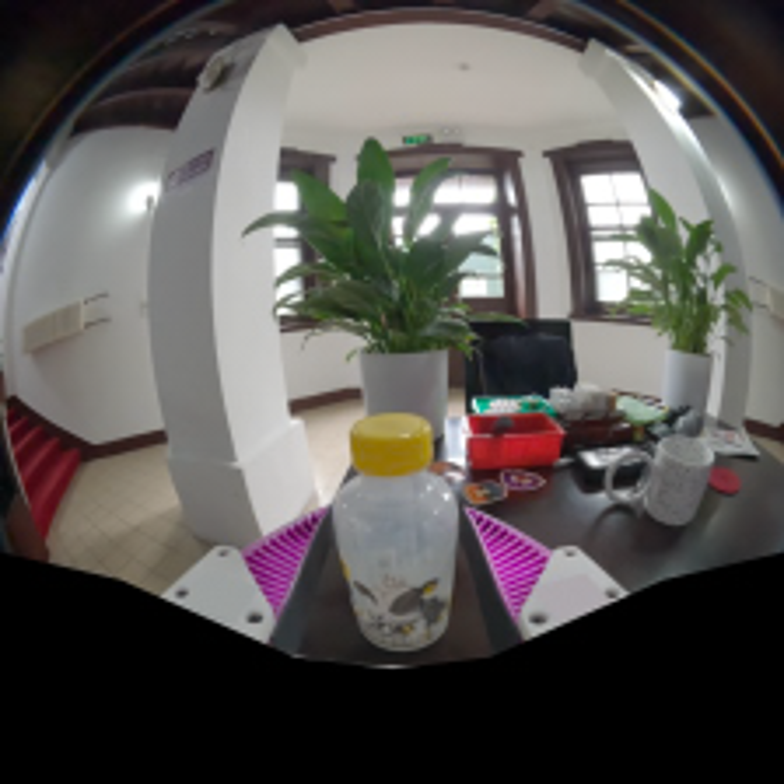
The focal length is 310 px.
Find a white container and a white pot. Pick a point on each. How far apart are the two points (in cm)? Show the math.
White container: pixel (397, 523), depth ≈ 13.3 cm
White pot: pixel (390, 383), depth ≈ 50.7 cm
Difference across the image ≈ 7.4 cm
Depth difference = 50.7 - 13.3 = 37.4 cm
Distance = √(difference across the image² + depth difference²) = √(7.4² + 37.4²) = 38.1 cm
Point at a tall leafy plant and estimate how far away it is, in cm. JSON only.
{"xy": [404, 299], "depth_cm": 47.8}
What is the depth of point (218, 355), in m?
0.96
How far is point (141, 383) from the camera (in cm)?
223.0
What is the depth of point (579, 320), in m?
2.87
